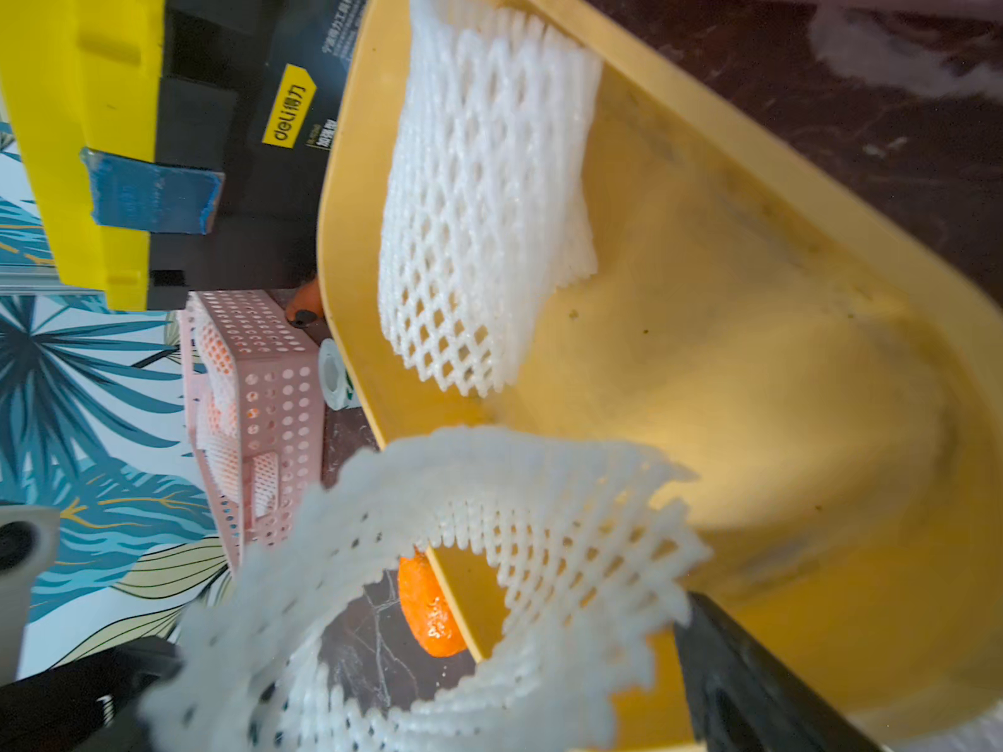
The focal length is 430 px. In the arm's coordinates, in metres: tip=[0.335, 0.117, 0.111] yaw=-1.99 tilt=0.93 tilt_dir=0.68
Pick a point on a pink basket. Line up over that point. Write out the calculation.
Pink basket: at (271, 353)
Spot straight below the gripper: (679, 505)
Gap right in the image ≈ -0.331 m
Gap up in the image ≈ 0.040 m
Image right, in the arm's axes = (cos(yaw), sin(yaw)) = (cos(-1.99), sin(-1.99)) = (-0.407, -0.913)
Image up, in the arm's axes = (-sin(yaw), cos(yaw)) = (0.913, -0.407)
Move = gap right * image right + gap up * image up = -0.331 * (-0.407, -0.913) + 0.040 * (0.913, -0.407) = (0.171, 0.286) m
New position = tip + move = (0.335, 0.117) + (0.171, 0.286) = (0.506, 0.403) m
Length of the move = sqrt(0.171^2 + 0.286^2) = 0.333 m
Already lined up (within 0.02 m)? 0.333 >= 0.02, so no
